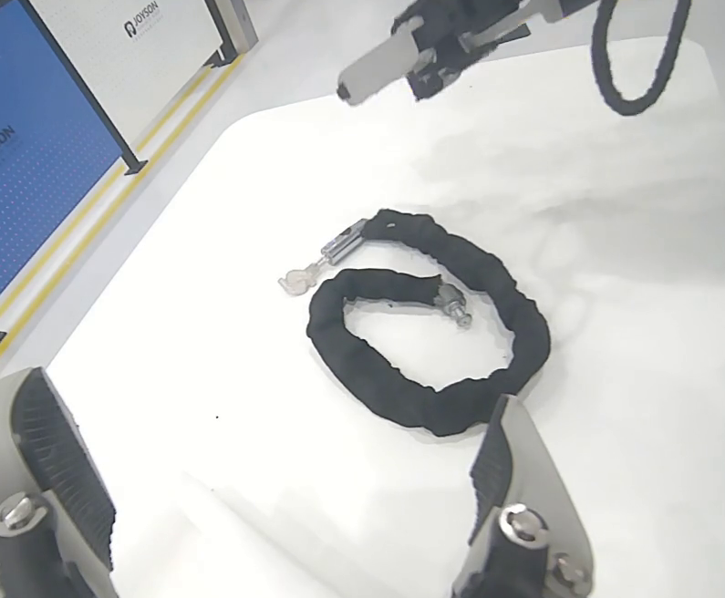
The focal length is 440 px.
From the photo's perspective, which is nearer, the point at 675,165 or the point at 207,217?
the point at 675,165

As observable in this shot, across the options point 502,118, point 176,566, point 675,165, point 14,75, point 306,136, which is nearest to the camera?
point 176,566

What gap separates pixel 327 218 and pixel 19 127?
8.411ft

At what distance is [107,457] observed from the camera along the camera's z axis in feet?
1.00

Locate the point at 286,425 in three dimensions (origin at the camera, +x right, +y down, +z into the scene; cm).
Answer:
(-5.1, 8.7, 29.1)

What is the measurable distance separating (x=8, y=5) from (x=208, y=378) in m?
2.81

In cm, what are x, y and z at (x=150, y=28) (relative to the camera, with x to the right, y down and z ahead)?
(-133.4, -173.7, 279.2)

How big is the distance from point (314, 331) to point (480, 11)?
0.673 feet

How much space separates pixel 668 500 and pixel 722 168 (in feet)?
0.83

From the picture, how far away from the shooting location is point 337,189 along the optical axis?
0.48 metres

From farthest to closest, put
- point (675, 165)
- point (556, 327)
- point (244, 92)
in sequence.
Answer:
point (244, 92) > point (675, 165) > point (556, 327)

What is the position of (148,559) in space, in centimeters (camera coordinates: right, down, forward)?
(-13.4, 16.6, 23.8)

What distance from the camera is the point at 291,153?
55.8 cm

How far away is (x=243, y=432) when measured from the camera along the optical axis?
0.963 ft

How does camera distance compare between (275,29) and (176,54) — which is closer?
(176,54)

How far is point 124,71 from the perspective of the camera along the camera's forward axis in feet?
8.72

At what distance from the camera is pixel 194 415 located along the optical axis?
1.031ft

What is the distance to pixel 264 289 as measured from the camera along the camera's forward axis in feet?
1.30

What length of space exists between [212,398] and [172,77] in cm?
333.9

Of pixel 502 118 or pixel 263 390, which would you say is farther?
pixel 502 118

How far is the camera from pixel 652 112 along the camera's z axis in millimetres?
417

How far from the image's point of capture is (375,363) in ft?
0.96

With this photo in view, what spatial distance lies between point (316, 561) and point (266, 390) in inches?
5.11
